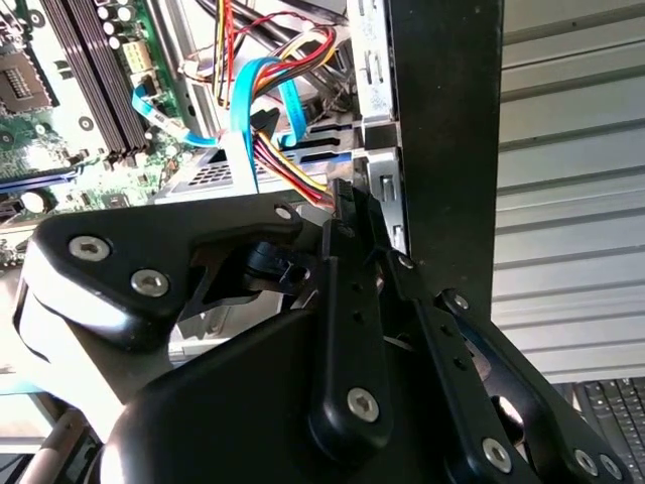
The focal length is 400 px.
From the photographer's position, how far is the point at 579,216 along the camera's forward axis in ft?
1.142

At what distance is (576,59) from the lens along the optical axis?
0.932ft

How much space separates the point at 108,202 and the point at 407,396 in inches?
13.61

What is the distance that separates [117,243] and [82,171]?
316 millimetres

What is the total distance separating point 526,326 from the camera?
1.371ft

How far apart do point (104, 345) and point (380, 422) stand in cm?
4.8

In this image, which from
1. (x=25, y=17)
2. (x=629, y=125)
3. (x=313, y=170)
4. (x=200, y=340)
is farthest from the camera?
(x=629, y=125)

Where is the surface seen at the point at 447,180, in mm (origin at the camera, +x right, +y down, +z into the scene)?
(49, -23, 153)

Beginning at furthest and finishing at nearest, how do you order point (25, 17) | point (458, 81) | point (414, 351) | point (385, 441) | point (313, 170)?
1. point (25, 17)
2. point (313, 170)
3. point (458, 81)
4. point (414, 351)
5. point (385, 441)

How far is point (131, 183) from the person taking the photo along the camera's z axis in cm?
33.9

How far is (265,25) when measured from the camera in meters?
0.227

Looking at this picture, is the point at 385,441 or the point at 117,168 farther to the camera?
the point at 117,168

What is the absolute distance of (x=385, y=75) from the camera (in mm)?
140

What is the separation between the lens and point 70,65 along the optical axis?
287 millimetres

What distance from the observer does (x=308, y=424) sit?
2.57 inches

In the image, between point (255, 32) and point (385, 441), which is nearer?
point (385, 441)

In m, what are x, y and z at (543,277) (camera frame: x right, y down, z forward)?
(0.216, 0.037, 0.385)

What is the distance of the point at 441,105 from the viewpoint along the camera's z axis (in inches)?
5.47

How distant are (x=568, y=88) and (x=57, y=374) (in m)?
0.350

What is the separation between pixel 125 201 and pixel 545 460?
1.161 feet

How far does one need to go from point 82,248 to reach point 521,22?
1.029 ft

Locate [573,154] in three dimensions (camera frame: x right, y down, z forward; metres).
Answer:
(0.205, -0.069, 0.320)

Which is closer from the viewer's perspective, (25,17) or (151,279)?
(151,279)
